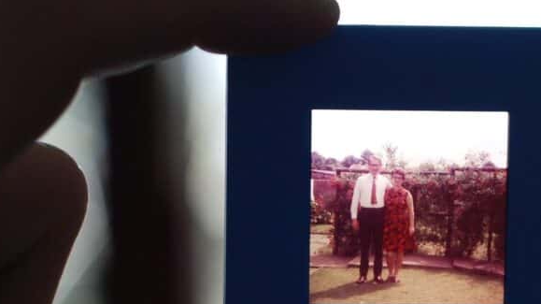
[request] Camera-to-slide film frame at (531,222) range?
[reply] roughly 10.5 cm
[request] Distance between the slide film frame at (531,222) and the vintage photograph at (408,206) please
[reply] roughly 1.7 cm
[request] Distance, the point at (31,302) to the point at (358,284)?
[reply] roughly 4.4 cm
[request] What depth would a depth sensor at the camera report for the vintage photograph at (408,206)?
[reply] roughly 10.4 cm
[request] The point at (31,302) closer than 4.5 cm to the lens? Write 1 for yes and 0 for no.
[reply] 0
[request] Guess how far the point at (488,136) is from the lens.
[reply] roughly 10.3 cm
